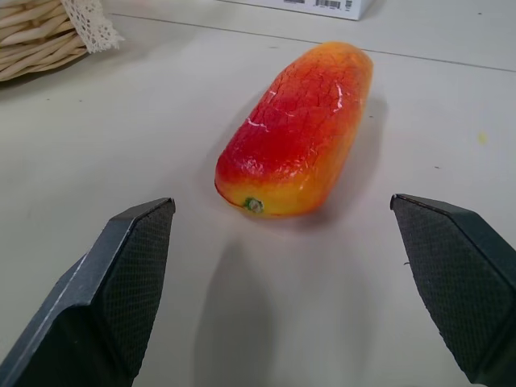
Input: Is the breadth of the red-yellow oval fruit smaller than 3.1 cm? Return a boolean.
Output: false
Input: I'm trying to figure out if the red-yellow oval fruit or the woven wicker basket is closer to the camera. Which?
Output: the red-yellow oval fruit
